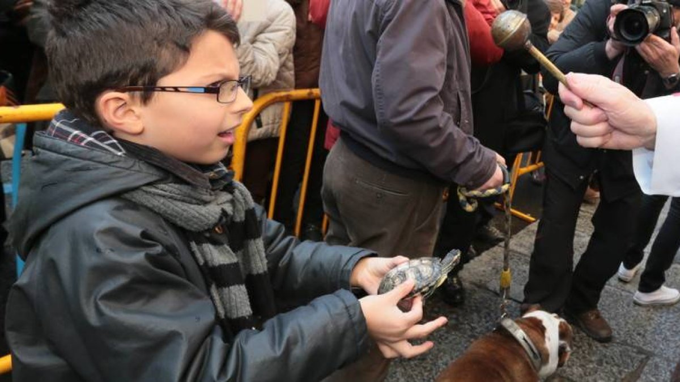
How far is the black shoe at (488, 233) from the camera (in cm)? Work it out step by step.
Opposite edges: (474, 235), (505, 235)
Physical size parallel to the image plane ≈ 26.4 cm
Size in the image = 505 − 474 = 31 px
Focal length ≈ 560 px
Distance from the camera = focal length × physical size / size in the image = 560 × 26.4 / 31 = 476.9 cm
